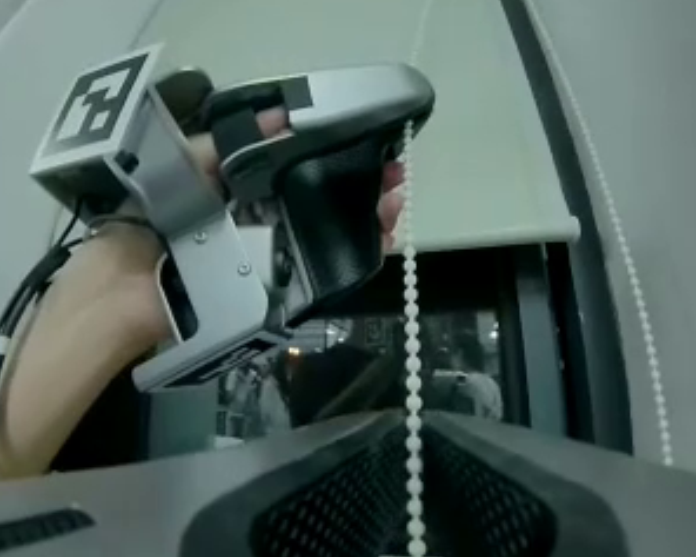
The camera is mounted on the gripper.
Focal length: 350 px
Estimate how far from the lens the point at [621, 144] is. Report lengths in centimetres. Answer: about 22.3 cm
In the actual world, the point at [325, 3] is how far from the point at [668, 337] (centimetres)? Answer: about 64.0 cm
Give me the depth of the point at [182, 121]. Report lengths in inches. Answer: about 6.0 in
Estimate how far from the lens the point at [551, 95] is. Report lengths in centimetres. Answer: about 34.5 cm
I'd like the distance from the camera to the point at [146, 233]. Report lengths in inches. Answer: about 6.0 in
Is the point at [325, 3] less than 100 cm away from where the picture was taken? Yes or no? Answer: yes
